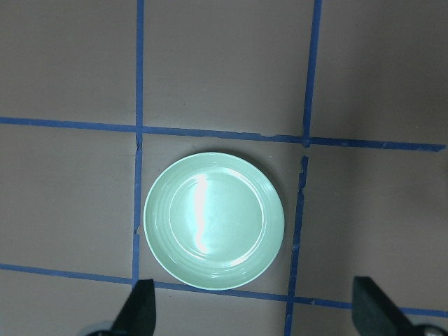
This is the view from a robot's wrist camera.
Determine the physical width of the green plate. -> approximately 0.205 m
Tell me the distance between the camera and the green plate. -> approximately 0.481 m
